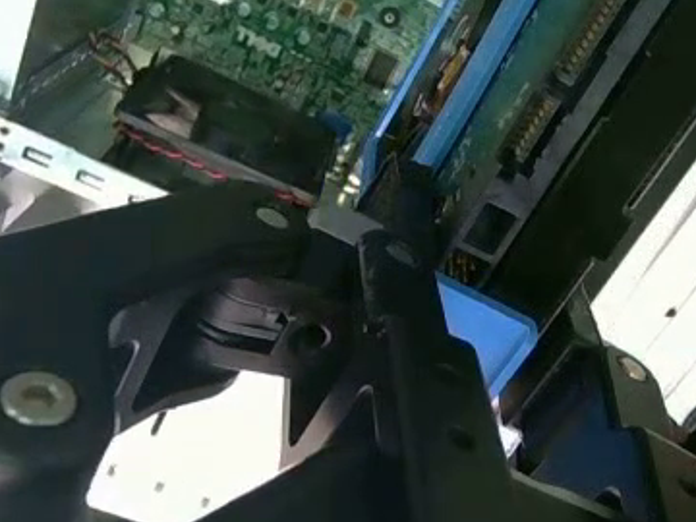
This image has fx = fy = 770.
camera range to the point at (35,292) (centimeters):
8.6
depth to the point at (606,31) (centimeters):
11.6
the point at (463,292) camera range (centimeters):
12.4
